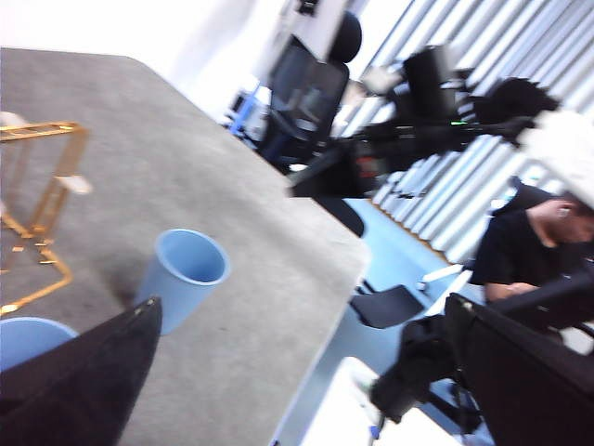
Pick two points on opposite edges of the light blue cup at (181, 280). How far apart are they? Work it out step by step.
Real span ≈ 7.3 cm
Edge pixels: (155, 254), (201, 300)
Span in pixels = sqrt((201 - 155)^2 + (300 - 254)^2) = 65 px
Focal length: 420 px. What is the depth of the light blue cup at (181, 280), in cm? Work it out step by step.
Distance = focal length * real span / span in pixels = 420 * 7.3 / 65 = 47.2 cm
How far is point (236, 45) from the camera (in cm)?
141.7
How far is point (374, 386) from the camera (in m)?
0.61
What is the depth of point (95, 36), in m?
0.91
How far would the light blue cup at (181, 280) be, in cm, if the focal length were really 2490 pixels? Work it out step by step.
Distance = focal length * real span / span in pixels = 2490 * 7.3 / 65 = 279.6 cm
